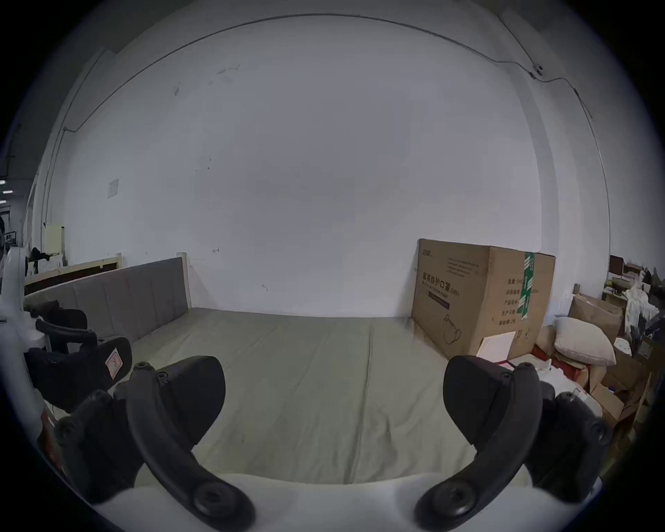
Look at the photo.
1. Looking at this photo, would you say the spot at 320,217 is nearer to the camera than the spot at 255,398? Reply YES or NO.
NO
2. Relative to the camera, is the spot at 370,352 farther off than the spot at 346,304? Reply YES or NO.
NO
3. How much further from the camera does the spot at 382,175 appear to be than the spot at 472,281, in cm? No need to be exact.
42 cm more distance.
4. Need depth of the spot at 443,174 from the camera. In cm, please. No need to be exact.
Estimated at 102 cm.
